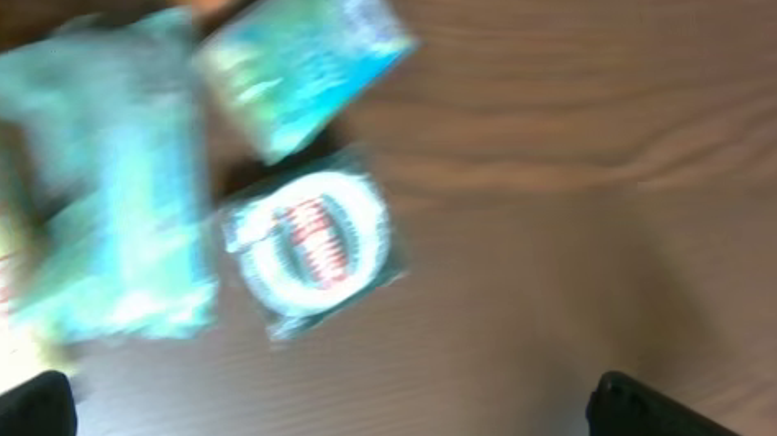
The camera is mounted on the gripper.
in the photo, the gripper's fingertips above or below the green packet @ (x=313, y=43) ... below
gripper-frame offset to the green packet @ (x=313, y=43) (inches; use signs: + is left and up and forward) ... 0.2, 1.7, 5.5
